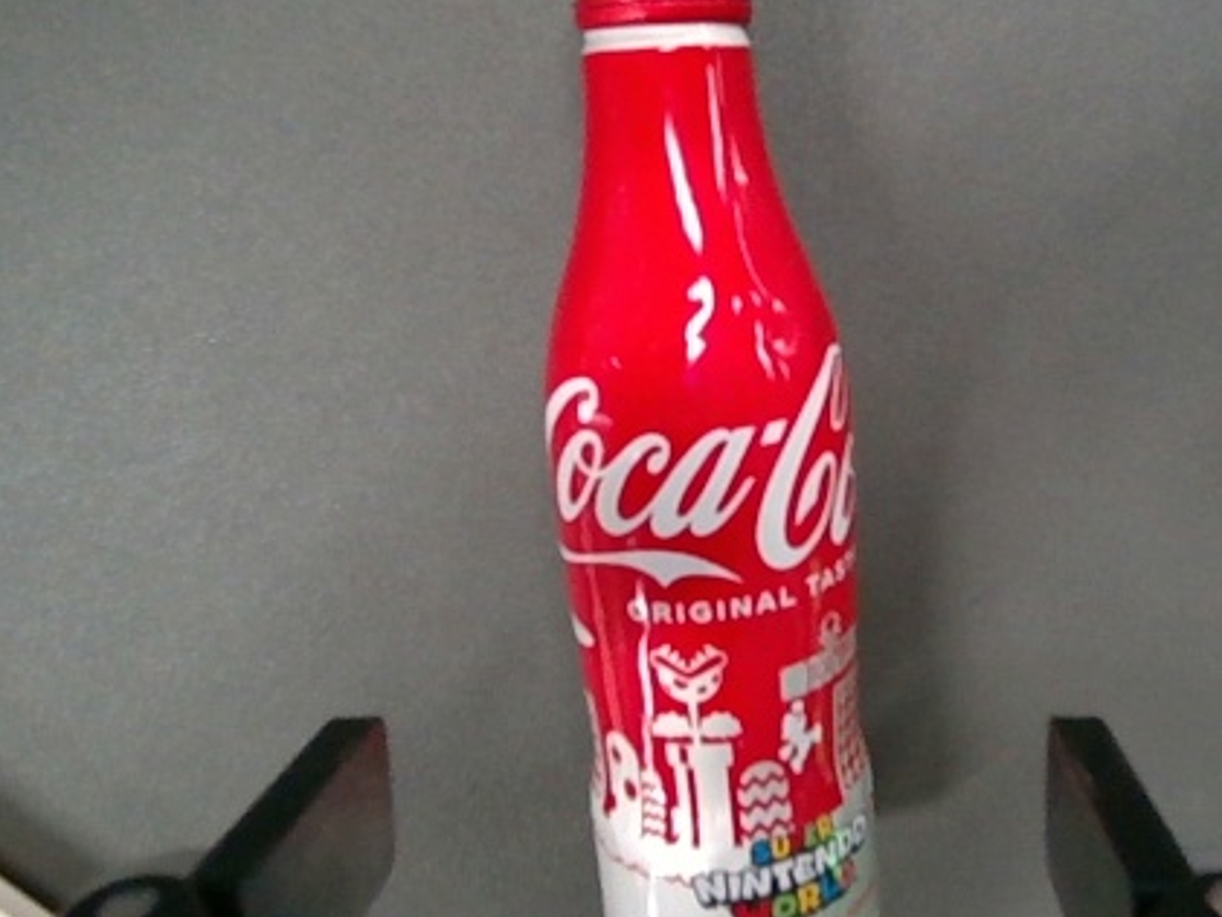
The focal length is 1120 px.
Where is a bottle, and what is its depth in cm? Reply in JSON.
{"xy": [695, 384], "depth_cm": 16.9}
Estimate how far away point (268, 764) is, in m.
0.231
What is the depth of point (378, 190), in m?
0.209
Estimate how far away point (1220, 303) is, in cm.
21.9
